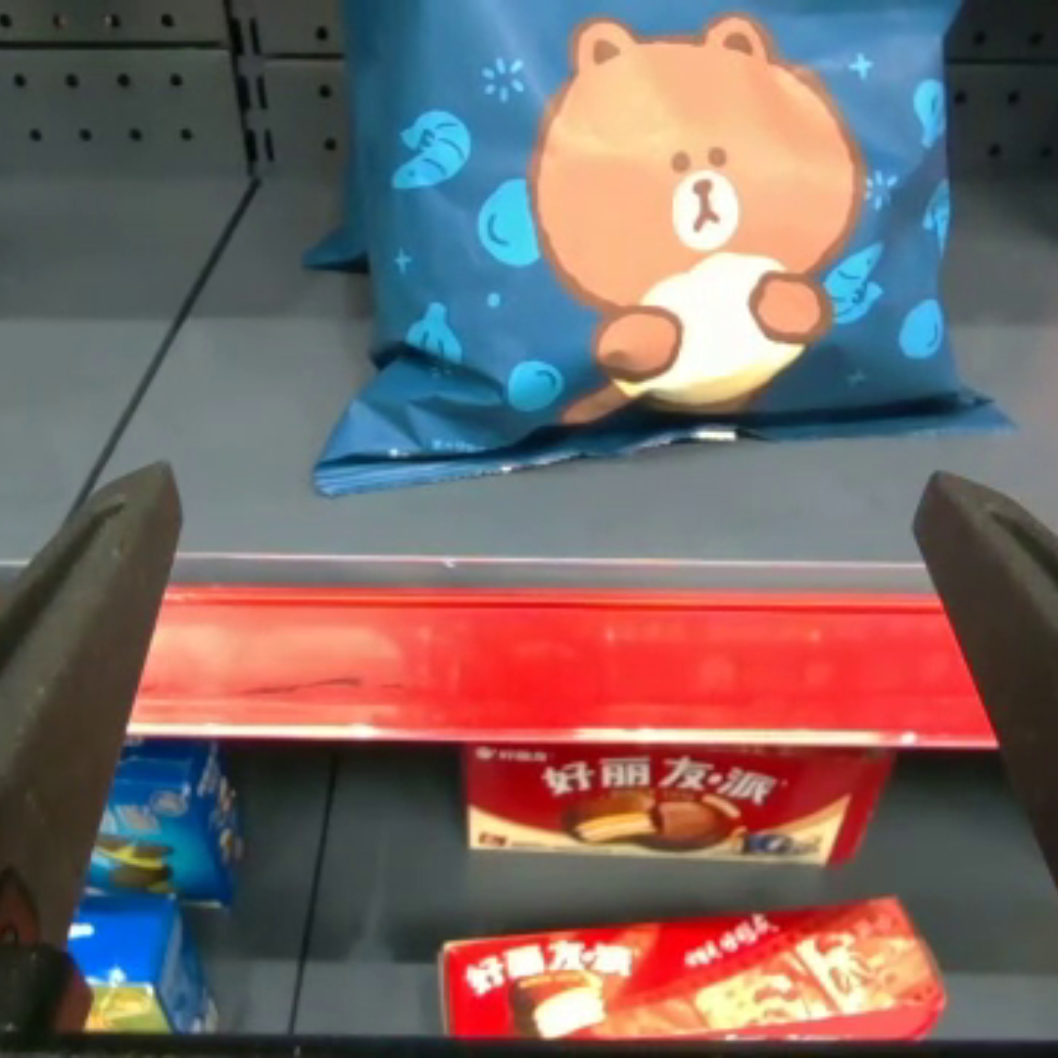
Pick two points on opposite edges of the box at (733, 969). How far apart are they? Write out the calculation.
True size: about 25.1 cm
Endpoints: (442, 969), (936, 969)
Size in pixels = 936 - 442 = 494 px
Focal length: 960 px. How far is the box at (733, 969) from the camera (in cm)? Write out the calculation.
Depth = focal length * true size / size in pixels = 960 * 25.1 / 494 = 48.8 cm
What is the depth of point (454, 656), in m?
0.253
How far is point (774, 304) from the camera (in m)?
0.274
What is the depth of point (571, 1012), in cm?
47.1
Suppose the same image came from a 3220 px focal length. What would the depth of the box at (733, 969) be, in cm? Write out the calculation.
Depth = focal length * true size / size in pixels = 3220 * 25.1 / 494 = 163.6 cm
